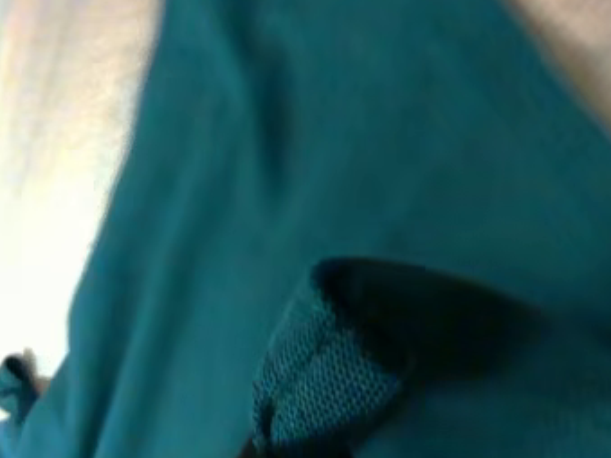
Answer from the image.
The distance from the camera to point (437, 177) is seventeen centimetres.
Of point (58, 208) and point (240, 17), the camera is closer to point (240, 17).
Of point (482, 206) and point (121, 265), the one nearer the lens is point (482, 206).
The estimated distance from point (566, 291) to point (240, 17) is sixteen centimetres.
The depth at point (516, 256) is sixteen centimetres.
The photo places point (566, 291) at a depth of fifteen centimetres.
